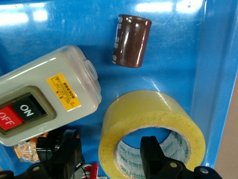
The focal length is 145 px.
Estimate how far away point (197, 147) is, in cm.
14.6
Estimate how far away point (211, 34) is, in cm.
13.9
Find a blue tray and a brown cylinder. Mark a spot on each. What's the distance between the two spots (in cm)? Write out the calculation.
Blue tray: at (56, 30), depth ~ 14.1 cm
Brown cylinder: at (132, 40), depth ~ 12.5 cm
Difference across the image ~ 7.6 cm
Depth difference = 14.1 - 12.5 = 1.6 cm
Straight-line distance = sqrt(difference across the image**2 + depth difference**2) = sqrt(7.6**2 + 1.6**2) = 7.8 cm
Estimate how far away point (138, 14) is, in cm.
13.9
